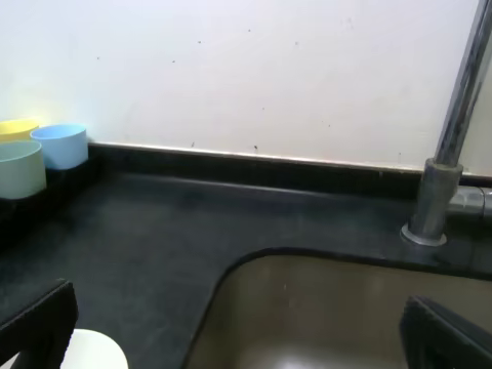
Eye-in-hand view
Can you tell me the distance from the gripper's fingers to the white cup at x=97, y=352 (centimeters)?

21.0 cm.

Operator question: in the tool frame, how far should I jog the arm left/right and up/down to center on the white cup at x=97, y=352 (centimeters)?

Left by 10.9 cm / down by 15.4 cm.

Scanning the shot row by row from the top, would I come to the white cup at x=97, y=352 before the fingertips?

No.

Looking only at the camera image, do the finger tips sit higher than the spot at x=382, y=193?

No.

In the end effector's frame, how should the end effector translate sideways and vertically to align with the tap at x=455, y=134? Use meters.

Right by 0.220 m / down by 0.039 m.

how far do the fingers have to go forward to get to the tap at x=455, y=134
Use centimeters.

26.5 cm.

